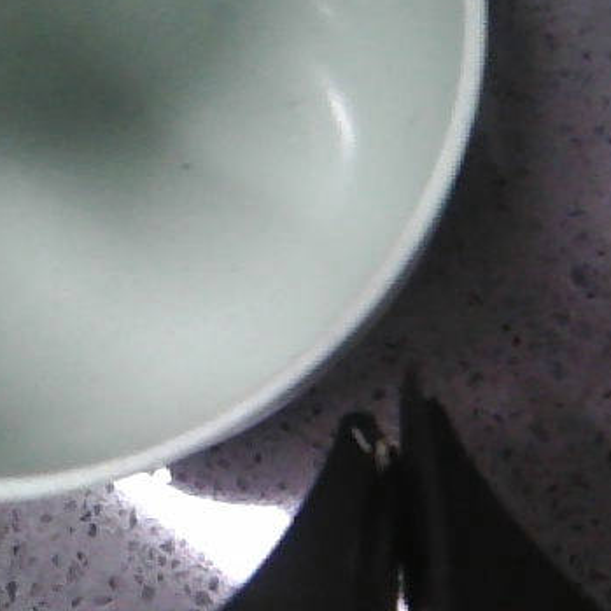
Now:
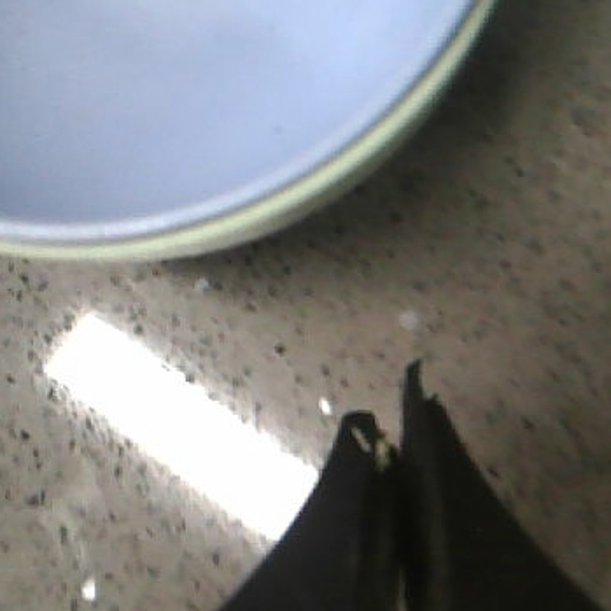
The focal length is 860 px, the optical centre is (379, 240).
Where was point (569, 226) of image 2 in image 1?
[570, 398]
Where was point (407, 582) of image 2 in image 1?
on the gripper
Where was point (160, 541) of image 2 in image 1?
out of view
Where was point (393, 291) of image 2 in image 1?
hidden
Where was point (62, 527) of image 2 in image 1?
out of view
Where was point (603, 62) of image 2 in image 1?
[598, 209]
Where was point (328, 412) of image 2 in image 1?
out of view
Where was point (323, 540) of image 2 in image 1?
on the gripper
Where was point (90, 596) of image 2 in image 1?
out of view
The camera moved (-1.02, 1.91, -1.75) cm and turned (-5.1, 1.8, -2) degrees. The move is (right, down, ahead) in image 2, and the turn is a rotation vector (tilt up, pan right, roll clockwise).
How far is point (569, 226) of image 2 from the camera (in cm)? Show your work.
In image 1: (570, 398)
Lens distortion: small
Corrected for the turn = (570, 398) rotated by (5.1, -1.8, 2) degrees = (535, 325)
Disparity in y = 325 − 226 = 99 px
Pixels from centre = 325 − 240 = 85 px
Depth = (focal length × move down − pixels from centre × move ahead) ÷ disparity = (860 × 1.91 − 85 × (-1.75)) ÷ 99 = (1642.6 − (-148.75)) ÷ 99 = 1791.35 ÷ 99 = 18.1 cm
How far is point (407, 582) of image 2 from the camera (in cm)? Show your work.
In image 1: it moves with the camera, so can't triangulate
Depth ≈ 10.1 cm
